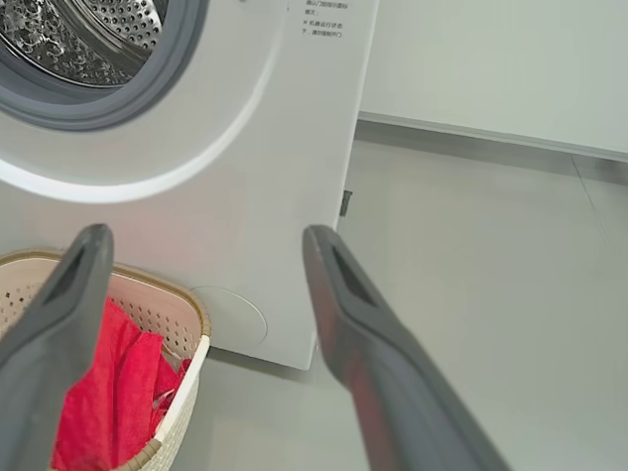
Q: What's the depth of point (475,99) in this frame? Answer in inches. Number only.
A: 42.2
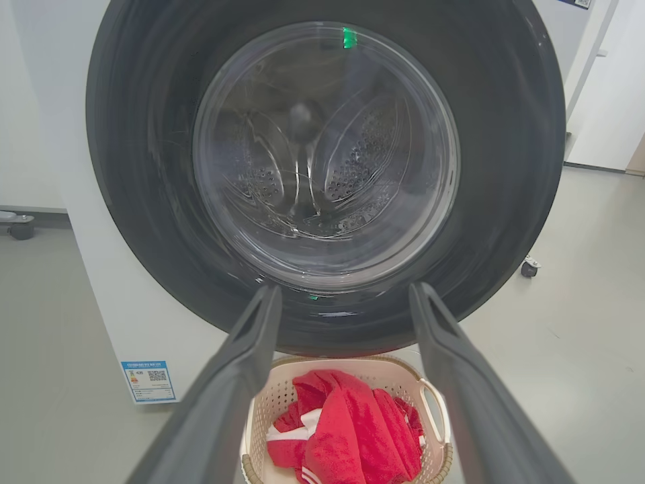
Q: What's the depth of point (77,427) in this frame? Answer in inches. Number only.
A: 19.0
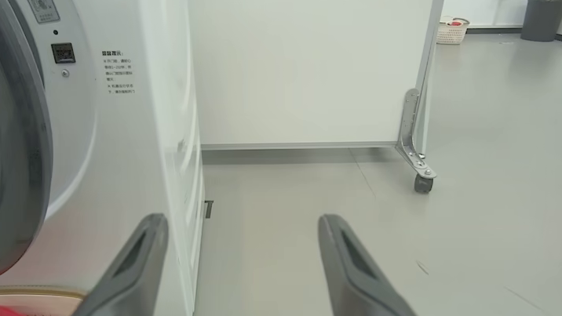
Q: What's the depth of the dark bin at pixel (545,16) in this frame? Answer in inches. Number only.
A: 133.9
